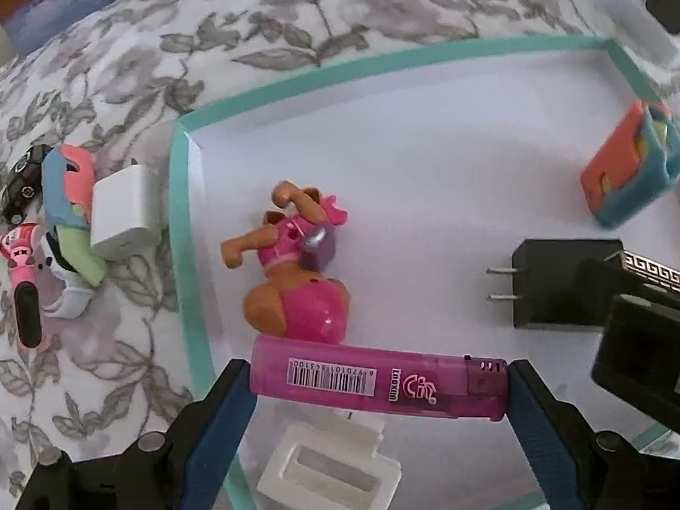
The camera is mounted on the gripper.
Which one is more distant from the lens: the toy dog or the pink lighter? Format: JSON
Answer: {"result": "toy dog"}
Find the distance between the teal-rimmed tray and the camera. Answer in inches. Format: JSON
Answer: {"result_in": 6.8}
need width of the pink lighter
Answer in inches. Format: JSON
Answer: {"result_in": 0.8}
